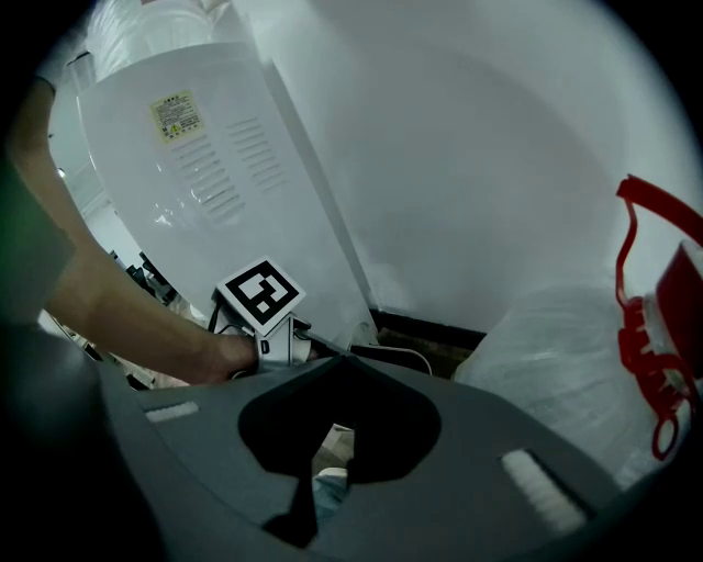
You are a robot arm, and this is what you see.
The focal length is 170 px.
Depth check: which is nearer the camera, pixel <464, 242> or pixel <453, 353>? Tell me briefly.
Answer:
Pretty sure it's pixel <464, 242>.
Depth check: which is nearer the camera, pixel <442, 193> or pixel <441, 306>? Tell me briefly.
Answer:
Pretty sure it's pixel <442, 193>.
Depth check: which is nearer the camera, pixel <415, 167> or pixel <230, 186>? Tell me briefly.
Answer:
Pretty sure it's pixel <230, 186>.
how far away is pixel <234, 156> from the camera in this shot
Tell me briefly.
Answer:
It's 16.2 cm away.
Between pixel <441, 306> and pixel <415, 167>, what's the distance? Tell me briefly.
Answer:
Somewhere around 30.6 cm.
